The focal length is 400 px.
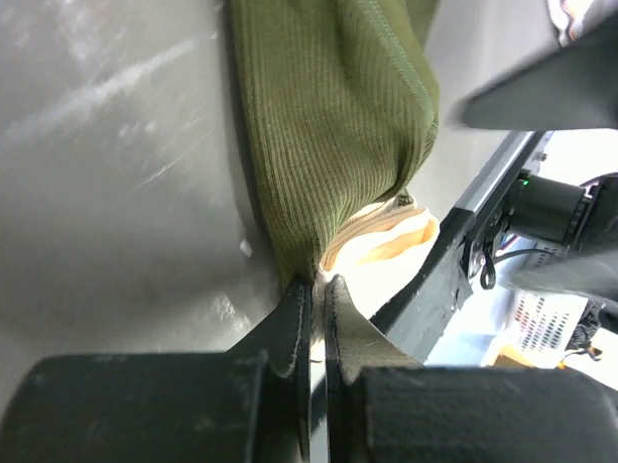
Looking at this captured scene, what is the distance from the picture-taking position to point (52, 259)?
3.42 inches

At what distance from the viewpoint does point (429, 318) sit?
1.089 feet

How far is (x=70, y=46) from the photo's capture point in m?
0.075

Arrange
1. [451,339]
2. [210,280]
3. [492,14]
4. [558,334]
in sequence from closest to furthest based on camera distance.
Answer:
[210,280] → [492,14] → [451,339] → [558,334]

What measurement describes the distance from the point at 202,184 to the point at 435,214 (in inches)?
7.75

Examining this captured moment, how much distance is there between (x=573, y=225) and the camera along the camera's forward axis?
0.347 metres

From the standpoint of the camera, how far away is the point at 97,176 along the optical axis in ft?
0.289

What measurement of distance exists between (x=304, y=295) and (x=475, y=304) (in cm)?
41.2

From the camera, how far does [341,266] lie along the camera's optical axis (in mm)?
141

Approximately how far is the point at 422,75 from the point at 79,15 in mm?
106

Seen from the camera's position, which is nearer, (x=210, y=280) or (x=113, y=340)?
(x=113, y=340)

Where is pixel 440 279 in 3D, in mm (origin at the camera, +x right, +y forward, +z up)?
(109, 326, -40)

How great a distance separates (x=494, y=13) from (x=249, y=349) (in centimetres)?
24.2

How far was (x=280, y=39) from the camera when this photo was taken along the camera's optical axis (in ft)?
0.367

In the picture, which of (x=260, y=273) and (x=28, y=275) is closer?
(x=28, y=275)

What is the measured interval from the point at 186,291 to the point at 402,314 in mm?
201

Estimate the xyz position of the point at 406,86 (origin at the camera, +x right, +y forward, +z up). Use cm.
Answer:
(3.3, 13.3, 4.9)

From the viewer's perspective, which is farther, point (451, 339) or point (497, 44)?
point (451, 339)

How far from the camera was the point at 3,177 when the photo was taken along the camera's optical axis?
7.5 cm

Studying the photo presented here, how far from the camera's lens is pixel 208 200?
11.5 centimetres

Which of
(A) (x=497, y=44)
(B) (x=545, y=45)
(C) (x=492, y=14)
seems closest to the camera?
(C) (x=492, y=14)

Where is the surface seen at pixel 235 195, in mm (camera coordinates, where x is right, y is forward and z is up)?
(-23, 122, 11)

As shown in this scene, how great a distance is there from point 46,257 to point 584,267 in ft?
0.482
